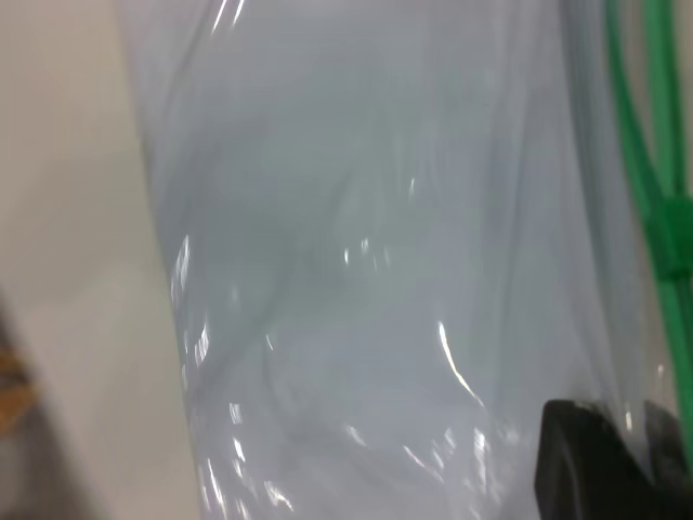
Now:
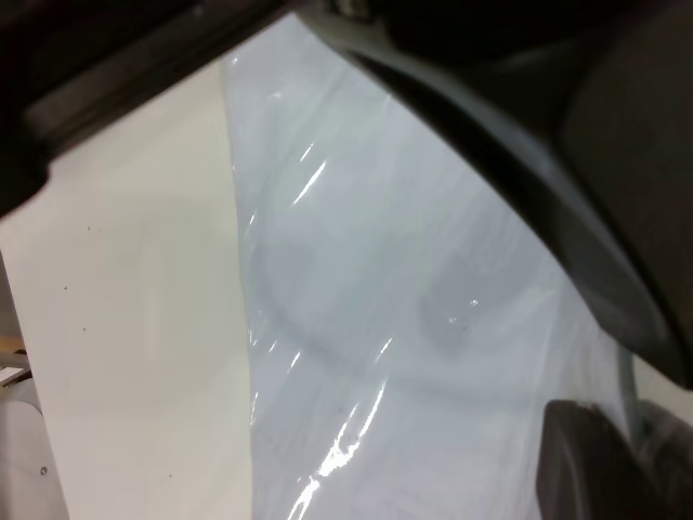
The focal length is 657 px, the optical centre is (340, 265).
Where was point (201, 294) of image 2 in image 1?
[105, 154]
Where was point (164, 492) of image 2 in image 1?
[124, 350]
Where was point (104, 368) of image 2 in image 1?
[44, 260]
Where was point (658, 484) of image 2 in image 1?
on the gripper
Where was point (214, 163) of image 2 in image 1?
[82, 25]
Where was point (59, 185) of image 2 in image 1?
out of view
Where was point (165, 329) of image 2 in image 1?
[83, 202]
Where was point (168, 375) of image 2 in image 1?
[98, 242]
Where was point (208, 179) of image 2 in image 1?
[81, 43]
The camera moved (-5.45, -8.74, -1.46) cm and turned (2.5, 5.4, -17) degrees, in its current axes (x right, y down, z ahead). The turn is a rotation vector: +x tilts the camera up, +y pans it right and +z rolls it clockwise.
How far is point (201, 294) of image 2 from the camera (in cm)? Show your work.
In image 1: (105, 154)
Lens distortion: small
Corrected for the turn = (105, 154) rotated by (-2.5, -5.4, 17) degrees = (76, 105)
Shift in y = 105 - 294 = -189 px
Pixels from centre = 105 - 265 = -160 px
Depth = (focal length × move down - pixels from centre × move ahead) / shift = (657 × (-8.74) - (-160) × (-1.46)) / (-189) = (-5742.18 - 233.6) / (-189) = -5975.78 / (-189) = 31.6 cm
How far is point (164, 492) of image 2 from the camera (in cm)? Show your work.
In image 1: (124, 350)
Lens distortion: small
Corrected for the turn = (124, 350) rotated by (-2.5, -5.4, 17) degrees = (32, 303)
Shift in y = 303 - 492 = -189 px
Pixels from centre = 303 - 265 = 38 px
Depth = (focal length × move down - pixels from centre × move ahead) / shift = (657 × (-8.74) - 38 × (-1.46)) / (-189) = (-5742.18 - (-55.48)) / (-189) = -5686.7 / (-189) = 30.1 cm
